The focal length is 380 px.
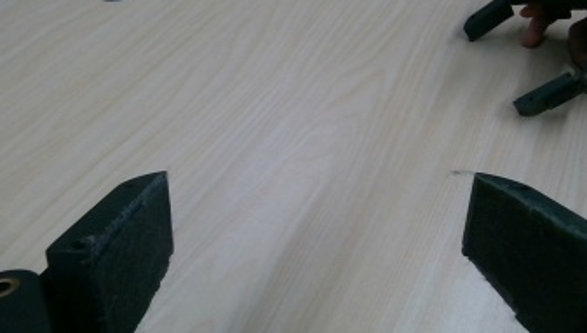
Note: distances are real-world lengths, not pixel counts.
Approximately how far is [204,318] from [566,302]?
0.607 feet

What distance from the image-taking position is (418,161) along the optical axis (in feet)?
0.91

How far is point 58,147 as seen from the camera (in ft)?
0.88

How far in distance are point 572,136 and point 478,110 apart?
0.07 metres

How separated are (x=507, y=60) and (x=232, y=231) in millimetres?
289

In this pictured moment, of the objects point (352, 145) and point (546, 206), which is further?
point (352, 145)

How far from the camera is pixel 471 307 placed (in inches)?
8.76

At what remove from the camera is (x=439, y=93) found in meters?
0.32

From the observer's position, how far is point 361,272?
23.0 cm

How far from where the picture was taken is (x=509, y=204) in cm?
8.2

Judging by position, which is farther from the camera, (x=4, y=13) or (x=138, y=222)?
(x=4, y=13)

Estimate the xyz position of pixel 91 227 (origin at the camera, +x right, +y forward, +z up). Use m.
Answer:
(-0.037, 0.068, -0.011)

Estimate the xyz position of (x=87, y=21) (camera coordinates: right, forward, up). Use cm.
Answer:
(-19.3, 34.9, 13.5)

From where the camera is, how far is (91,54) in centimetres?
32.4

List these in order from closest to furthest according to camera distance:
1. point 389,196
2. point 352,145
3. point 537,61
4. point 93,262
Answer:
point 93,262 < point 389,196 < point 352,145 < point 537,61

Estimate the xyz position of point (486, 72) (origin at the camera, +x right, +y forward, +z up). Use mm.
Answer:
(169, 334, 82)

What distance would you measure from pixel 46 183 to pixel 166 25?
181mm

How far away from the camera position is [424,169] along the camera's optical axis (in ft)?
0.90

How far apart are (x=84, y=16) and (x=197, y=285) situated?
0.29 meters

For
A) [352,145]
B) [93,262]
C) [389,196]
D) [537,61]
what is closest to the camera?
[93,262]

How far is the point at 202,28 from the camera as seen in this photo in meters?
0.35

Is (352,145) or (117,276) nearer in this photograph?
(117,276)

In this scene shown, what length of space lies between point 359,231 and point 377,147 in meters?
0.07
